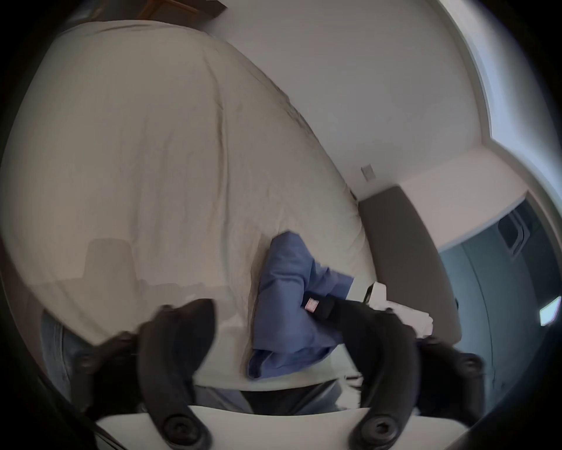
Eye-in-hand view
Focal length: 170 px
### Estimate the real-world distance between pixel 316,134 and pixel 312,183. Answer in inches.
about 36.3 inches

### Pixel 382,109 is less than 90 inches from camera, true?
yes

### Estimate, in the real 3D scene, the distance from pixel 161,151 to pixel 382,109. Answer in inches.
about 60.0 inches

